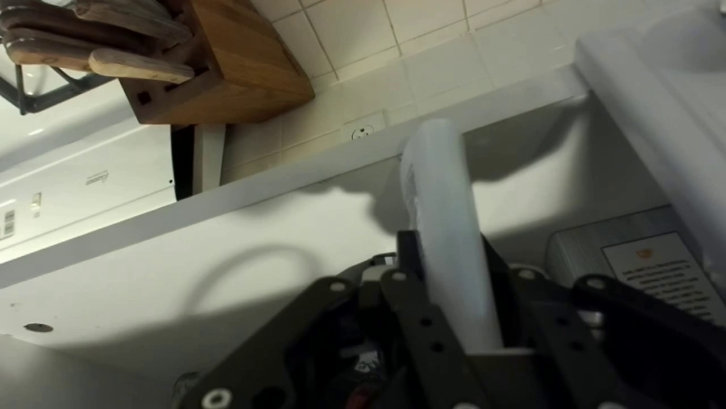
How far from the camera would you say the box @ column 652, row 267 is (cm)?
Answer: 22.1 cm.
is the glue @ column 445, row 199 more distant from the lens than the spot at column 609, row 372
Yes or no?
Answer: Yes.
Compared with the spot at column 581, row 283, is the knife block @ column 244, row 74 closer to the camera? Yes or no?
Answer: No.
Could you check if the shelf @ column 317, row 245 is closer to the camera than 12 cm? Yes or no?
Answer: No.
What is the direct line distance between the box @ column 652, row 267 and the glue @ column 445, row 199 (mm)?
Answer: 157 mm.
